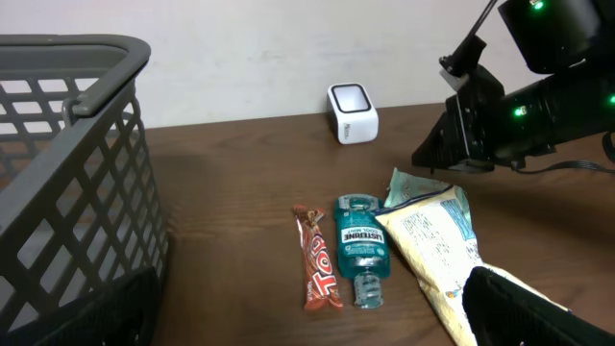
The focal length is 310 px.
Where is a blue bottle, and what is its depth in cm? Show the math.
Position in the image: (363, 260)
Opposite edges: (337, 253), (387, 248)
Apparent size = sqrt((387 - 337)^2 + (253 - 248)^2) = 50 px
Real size: about 6.5 cm
Distance = focal length * real size / apparent size = 310 * 6.5 / 50 = 40.3 cm
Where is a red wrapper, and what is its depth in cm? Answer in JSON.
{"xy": [321, 292], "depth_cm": 37.2}
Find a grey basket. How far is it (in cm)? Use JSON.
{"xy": [84, 234], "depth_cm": 20.8}
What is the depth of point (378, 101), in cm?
78.1
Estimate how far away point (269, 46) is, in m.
0.652
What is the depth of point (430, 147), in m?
0.358
